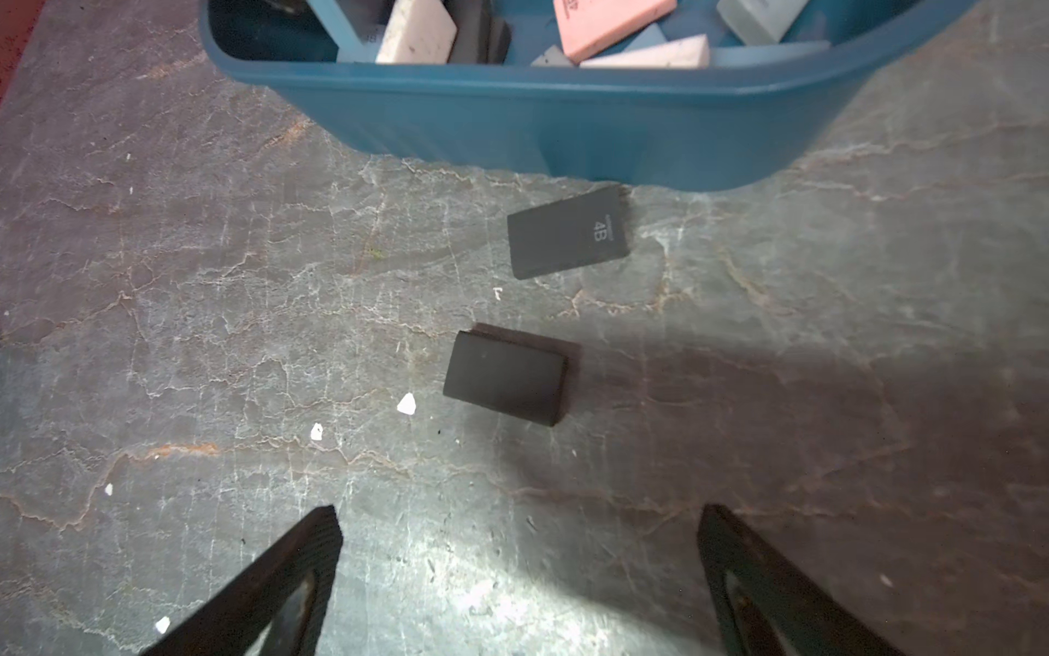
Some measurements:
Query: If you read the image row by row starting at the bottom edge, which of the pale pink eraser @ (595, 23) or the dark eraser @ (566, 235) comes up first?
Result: the dark eraser
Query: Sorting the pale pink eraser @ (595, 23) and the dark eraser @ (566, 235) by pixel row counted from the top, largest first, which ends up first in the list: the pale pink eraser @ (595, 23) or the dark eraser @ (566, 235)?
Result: the dark eraser
